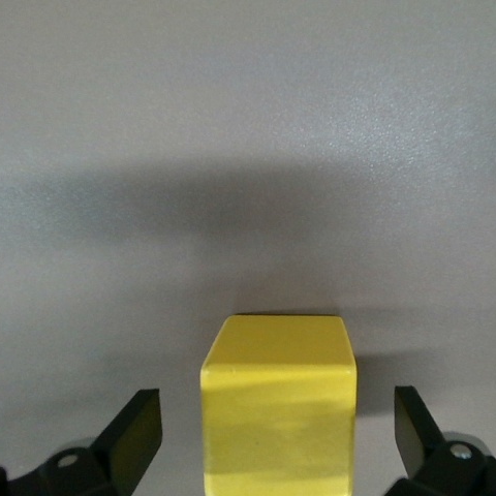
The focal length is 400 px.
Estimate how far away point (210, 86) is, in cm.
15.1
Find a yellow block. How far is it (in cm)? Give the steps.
Position in the image: (277, 372)
Edges: (202, 405), (354, 405)
Apparent span = 354 - 202 = 152 px
Physical span ≈ 4.9 cm
Depth = focal length · physical span / apparent span = 400 · 4.9 / 152 = 12.9 cm
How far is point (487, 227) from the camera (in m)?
0.16
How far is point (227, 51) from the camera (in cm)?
14.9
